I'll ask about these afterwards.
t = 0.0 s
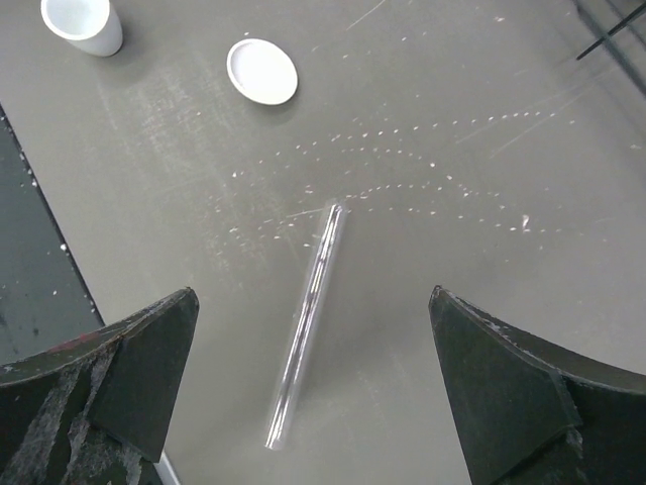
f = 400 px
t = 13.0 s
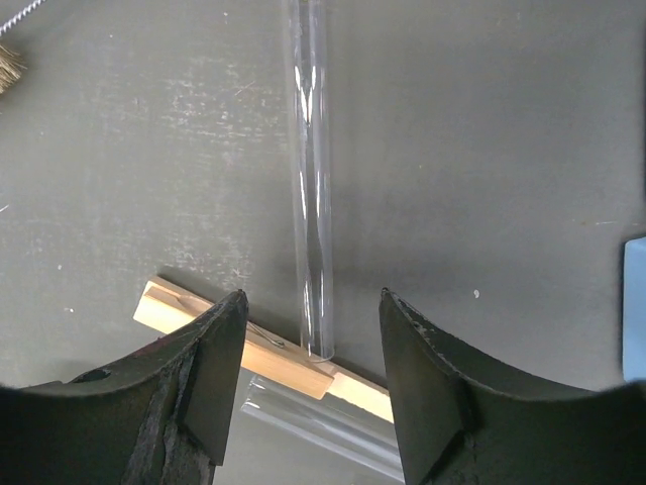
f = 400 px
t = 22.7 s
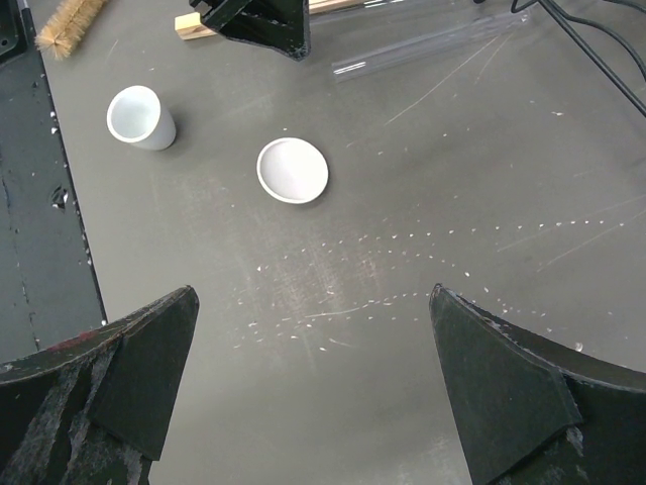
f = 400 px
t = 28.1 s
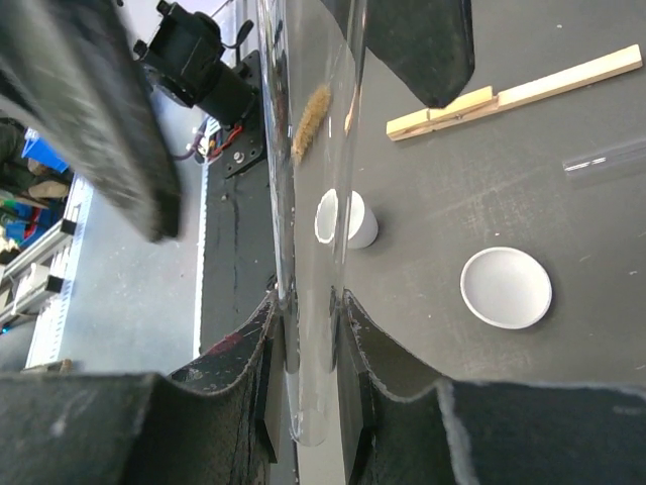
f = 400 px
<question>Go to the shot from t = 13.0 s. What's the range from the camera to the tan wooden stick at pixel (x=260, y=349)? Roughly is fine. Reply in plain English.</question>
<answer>167 millimetres, roughly.</answer>
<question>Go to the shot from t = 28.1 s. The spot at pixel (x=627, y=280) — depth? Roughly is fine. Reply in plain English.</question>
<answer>The depth is 218 millimetres.</answer>
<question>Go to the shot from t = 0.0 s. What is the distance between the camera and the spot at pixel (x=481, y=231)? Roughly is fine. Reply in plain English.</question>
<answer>Close to 294 millimetres.</answer>
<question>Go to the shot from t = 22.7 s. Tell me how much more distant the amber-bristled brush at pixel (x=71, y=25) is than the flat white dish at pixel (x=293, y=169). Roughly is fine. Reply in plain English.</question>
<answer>Roughly 58 millimetres farther from the camera.</answer>
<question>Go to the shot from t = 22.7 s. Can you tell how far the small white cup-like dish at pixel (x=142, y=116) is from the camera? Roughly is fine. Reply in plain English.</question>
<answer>About 308 millimetres.</answer>
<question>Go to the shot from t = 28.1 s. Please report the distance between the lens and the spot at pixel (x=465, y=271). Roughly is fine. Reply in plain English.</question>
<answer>About 249 millimetres.</answer>
